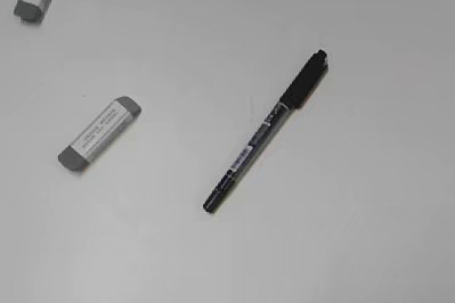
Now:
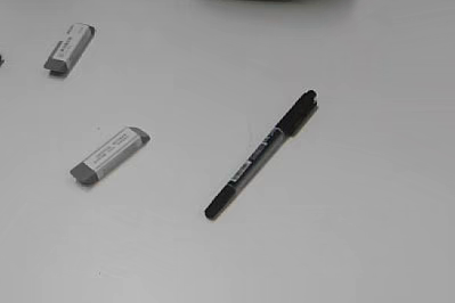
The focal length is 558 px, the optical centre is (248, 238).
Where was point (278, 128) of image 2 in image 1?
[283, 103]
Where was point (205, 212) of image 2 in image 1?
[203, 206]
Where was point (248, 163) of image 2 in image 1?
[248, 148]
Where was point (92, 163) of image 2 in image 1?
[81, 147]
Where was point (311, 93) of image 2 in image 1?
[321, 54]
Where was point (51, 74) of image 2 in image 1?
[23, 21]
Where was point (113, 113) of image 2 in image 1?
[98, 75]
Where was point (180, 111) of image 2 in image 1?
[173, 72]
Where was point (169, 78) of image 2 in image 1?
[159, 25]
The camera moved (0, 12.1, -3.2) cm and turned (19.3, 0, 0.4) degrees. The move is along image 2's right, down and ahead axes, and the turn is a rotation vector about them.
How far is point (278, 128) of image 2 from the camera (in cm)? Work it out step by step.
Match in image 1: (283, 103)
Lens distortion: small
Without the rotation = (283, 103) rotated by (-19.3, 0, -0.4) degrees = (282, 293)
Shift in y = 293 − 128 = 165 px
Pixels from centre = 293 − 238 = 55 px
Depth = (focal length × move down − pixels from centre × move ahead) / shift = (558 × 12.1 − 55 × (-3.2)) / 165 = (6751.8 − (-176)) / 165 = 6927.8 / 165 = 42.0 cm
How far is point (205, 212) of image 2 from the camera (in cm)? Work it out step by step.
Match in image 1: (203, 206)
Lens distortion: small
Without the rotation = (203, 206) rotated by (-19.3, 0, -0.4) degrees = (202, 399)
Shift in y = 399 − 212 = 187 px
Pixels from centre = 399 − 238 = 161 px
Depth = (focal length × move down − pixels from centre × move ahead) / shift = (558 × 12.1 − 161 × (-3.2)) / 187 = (6751.8 − (-515.2)) / 187 = 7267 / 187 = 38.9 cm
